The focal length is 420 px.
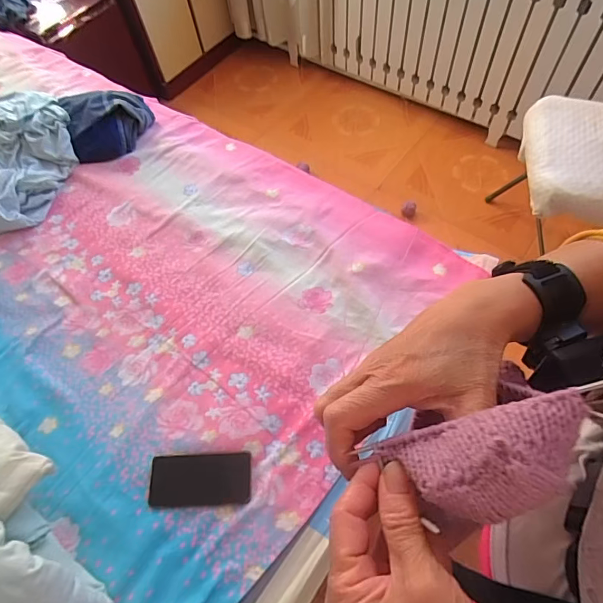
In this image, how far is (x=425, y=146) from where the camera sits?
65.83 inches

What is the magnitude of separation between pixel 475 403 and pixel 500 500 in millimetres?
54

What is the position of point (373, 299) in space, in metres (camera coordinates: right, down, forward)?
(0.144, -0.004, 0.832)

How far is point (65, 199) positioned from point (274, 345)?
0.69 metres

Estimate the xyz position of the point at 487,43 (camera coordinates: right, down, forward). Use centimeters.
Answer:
(62.7, -86.9, 135.8)

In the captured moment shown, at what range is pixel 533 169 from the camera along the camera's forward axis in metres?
1.04

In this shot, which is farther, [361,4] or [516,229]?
[361,4]

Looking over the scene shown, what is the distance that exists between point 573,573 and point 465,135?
5.600 feet

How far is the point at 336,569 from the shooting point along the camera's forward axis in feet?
0.71

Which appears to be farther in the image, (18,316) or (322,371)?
(18,316)

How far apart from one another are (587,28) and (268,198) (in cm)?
110.5

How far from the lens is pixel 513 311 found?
0.26m

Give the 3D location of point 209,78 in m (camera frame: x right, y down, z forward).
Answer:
(-0.468, -1.142, 2.107)

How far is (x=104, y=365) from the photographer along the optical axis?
2.706 ft

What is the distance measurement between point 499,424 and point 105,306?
0.85 metres

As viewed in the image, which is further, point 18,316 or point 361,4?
point 361,4

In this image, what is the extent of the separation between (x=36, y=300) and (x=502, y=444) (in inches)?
38.56

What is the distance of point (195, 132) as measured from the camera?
1.15 meters

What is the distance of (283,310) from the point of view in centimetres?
83.7

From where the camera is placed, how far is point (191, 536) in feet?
2.21

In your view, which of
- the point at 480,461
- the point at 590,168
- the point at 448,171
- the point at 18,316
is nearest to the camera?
the point at 480,461

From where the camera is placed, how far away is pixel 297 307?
2.754ft

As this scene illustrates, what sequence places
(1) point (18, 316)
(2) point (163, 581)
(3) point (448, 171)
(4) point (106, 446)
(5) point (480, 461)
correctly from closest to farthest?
(5) point (480, 461)
(2) point (163, 581)
(4) point (106, 446)
(1) point (18, 316)
(3) point (448, 171)
